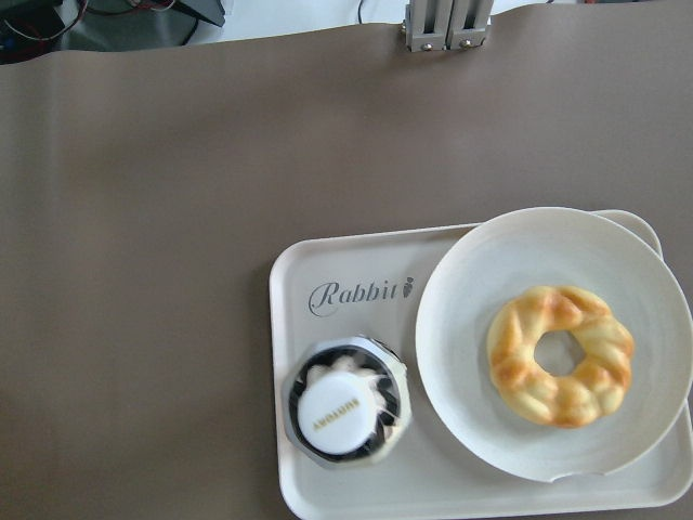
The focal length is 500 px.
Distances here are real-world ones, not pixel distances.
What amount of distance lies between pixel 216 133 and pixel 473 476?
354 millimetres

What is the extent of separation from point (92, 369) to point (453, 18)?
414mm

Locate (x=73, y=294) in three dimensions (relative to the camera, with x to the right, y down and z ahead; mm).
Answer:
(-238, 31, 433)

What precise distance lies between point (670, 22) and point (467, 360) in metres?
0.334

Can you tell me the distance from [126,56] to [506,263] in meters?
0.387

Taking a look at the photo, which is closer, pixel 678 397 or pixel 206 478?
pixel 678 397

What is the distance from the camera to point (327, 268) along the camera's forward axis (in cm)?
41.3

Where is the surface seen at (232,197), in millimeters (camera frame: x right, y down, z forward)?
(-100, -53, 433)

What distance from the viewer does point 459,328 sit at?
0.394 meters

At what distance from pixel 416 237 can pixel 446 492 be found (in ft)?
0.650

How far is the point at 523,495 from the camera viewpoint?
0.376m

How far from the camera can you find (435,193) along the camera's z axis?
418 mm

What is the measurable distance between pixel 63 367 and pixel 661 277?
18.98 inches

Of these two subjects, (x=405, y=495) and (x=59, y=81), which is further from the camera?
(x=59, y=81)

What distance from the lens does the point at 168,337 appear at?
420 millimetres

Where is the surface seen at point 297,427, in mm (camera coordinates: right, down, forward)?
(-29, 95, 282)

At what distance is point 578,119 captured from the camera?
416 millimetres

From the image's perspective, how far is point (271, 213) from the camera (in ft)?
1.404

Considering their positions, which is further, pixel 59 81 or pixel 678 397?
pixel 59 81

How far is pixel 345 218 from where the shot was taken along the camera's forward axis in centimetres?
42.1

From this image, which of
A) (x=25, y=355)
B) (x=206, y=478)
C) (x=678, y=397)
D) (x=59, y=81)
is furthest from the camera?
(x=59, y=81)

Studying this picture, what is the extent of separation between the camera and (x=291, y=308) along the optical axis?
1.348 feet

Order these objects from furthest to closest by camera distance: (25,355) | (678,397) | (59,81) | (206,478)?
(59,81) > (25,355) > (206,478) > (678,397)
